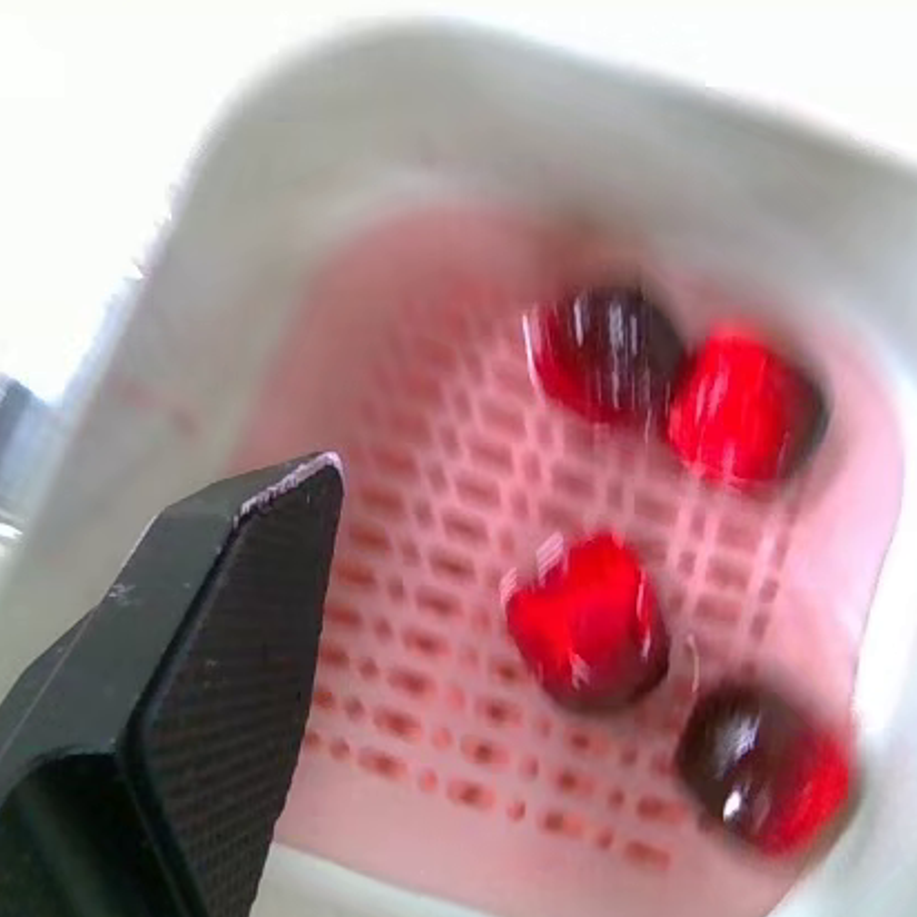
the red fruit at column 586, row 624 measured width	28 millimetres
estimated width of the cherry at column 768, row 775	33 millimetres
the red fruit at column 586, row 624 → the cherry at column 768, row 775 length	46 millimetres
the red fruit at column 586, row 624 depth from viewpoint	164 millimetres
